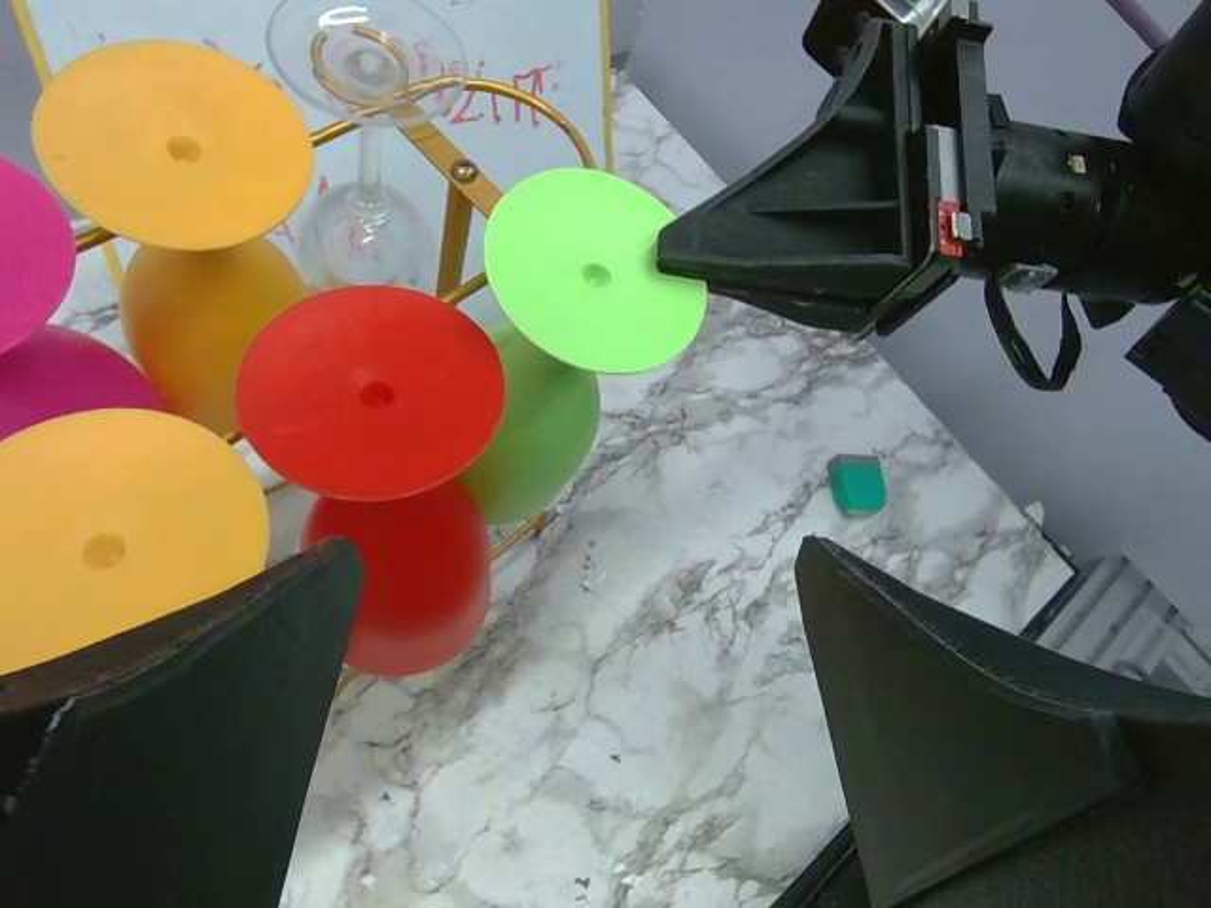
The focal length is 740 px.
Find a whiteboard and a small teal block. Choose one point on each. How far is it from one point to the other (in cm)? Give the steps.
Whiteboard: pixel (544, 48), depth ≈ 51.4 cm
Small teal block: pixel (856, 477), depth ≈ 64.8 cm
Offset across the image ≈ 39.9 cm
Depth offset = 64.8 − 51.4 = 13.4 cm
Distance = √(offset across the image² + depth offset²) = √(39.9² + 13.4²) = 42.1 cm
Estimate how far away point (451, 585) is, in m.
0.304
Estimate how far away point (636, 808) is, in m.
0.504
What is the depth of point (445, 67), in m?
0.278
